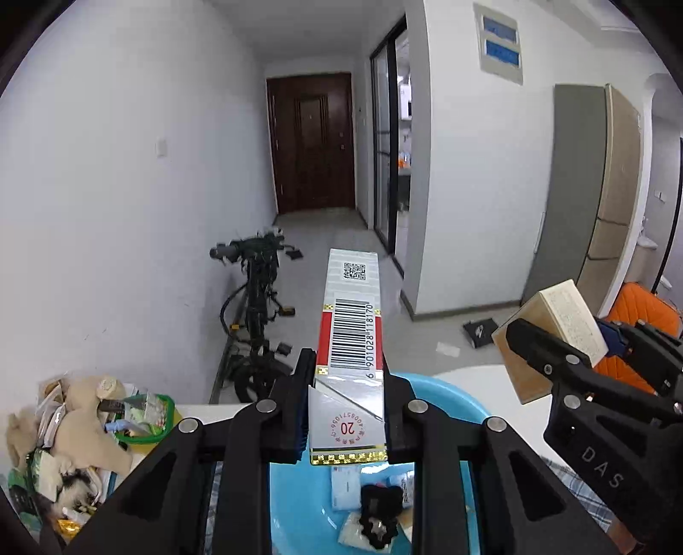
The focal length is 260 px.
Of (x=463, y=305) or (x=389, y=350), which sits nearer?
(x=389, y=350)

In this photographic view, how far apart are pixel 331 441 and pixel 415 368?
147.5 centimetres

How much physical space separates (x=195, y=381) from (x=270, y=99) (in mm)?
3668

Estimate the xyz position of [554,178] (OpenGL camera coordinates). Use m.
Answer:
(1.401, 0.722, -1.183)

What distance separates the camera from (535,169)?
1195mm

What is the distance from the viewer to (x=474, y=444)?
2.46 inches

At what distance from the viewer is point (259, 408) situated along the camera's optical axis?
0.246 ft

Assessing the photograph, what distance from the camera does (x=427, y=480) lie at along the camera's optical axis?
4.9 cm

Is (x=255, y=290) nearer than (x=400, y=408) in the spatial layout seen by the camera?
No

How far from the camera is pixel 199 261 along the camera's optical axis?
1256 millimetres

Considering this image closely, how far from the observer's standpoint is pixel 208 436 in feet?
0.216

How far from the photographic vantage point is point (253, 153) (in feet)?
7.967

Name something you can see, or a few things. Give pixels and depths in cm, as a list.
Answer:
- cigarette pack [352, 362]: 8.5 cm

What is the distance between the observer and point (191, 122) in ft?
3.398

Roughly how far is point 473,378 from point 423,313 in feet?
4.222

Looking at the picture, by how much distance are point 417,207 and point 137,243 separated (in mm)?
1445

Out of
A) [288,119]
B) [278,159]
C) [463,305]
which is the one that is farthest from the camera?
[278,159]

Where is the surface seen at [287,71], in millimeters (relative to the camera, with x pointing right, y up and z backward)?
(-761, 3071, -2700)
